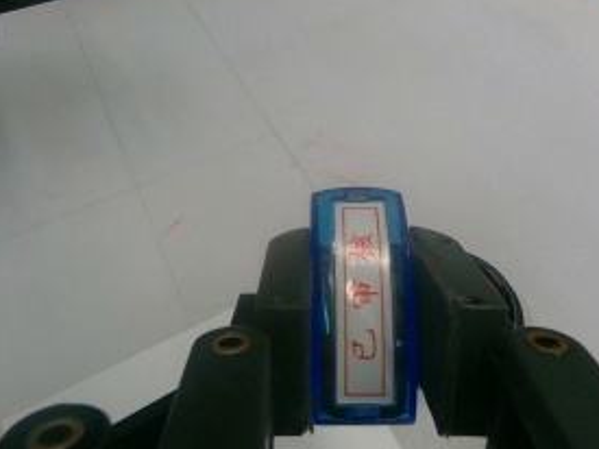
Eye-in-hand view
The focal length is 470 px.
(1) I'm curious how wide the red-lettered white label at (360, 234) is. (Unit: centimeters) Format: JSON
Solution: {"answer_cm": 1.0}
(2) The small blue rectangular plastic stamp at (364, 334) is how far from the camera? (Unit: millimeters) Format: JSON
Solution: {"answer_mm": 89}
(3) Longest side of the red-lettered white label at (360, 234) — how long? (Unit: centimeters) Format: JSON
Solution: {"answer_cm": 3.9}
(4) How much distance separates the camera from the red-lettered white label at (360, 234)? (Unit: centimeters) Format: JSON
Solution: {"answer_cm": 9.6}
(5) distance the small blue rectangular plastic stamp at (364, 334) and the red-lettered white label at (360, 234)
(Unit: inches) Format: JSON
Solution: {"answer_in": 0.8}
